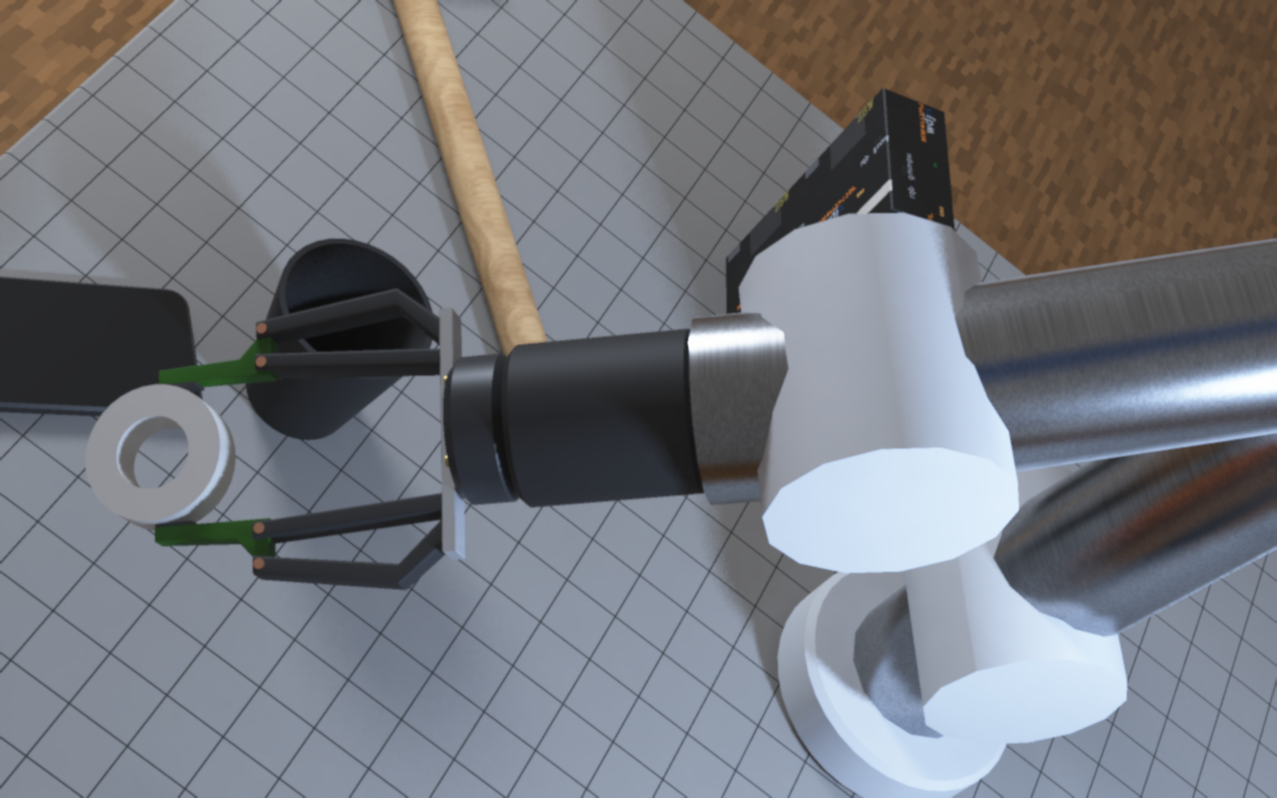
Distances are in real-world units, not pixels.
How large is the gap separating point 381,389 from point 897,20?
6.040 feet

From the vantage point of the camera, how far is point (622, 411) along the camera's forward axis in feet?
2.753

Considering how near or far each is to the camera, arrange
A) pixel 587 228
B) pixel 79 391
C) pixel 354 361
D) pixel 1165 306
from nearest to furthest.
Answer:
1. pixel 1165 306
2. pixel 354 361
3. pixel 79 391
4. pixel 587 228

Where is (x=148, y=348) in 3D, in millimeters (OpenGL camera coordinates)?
(-239, 25, -1036)

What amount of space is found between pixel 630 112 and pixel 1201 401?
0.552m

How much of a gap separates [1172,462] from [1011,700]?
6.24 inches

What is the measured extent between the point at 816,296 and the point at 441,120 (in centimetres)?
42.1

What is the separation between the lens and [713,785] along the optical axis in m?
1.077

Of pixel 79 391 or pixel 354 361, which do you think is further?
pixel 79 391

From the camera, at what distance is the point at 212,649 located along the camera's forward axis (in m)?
0.981

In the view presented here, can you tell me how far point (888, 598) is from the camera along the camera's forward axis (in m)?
1.123

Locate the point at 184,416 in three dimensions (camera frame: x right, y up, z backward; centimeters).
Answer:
(-19.2, -0.7, -89.6)

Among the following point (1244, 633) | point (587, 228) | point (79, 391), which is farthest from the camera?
point (1244, 633)

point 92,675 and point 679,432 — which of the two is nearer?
point 679,432

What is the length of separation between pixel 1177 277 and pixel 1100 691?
0.278 meters

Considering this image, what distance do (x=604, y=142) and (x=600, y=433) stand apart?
465mm

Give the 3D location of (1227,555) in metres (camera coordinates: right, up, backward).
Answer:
(0.265, -0.070, -0.956)

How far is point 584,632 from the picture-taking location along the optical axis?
1.086 metres

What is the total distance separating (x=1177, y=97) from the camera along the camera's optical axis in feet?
9.704

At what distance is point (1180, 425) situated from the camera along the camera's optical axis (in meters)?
0.834

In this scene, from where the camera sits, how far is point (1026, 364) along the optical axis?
32.31 inches

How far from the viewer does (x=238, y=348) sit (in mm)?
1072
